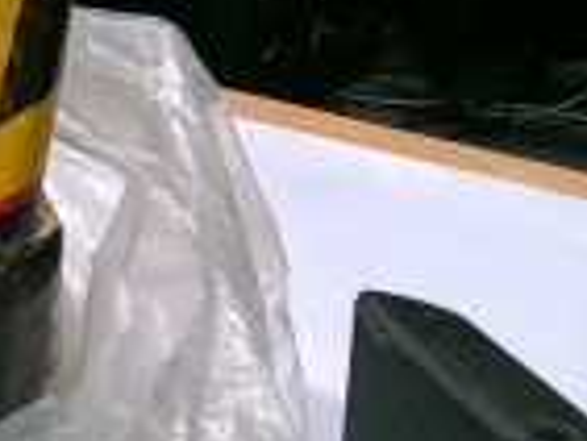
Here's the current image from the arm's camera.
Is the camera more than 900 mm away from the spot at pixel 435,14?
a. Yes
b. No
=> a.
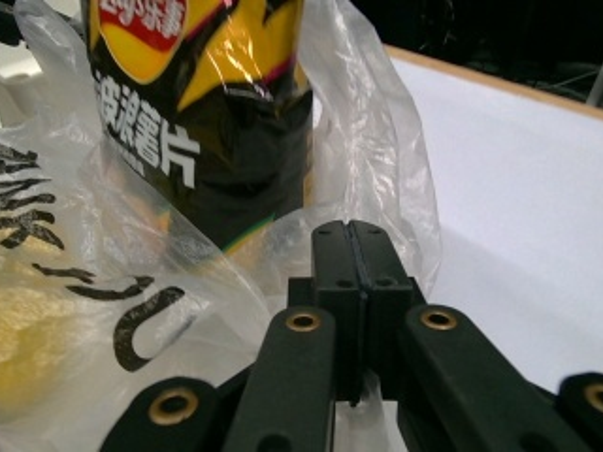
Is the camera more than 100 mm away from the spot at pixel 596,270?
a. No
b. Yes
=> b.
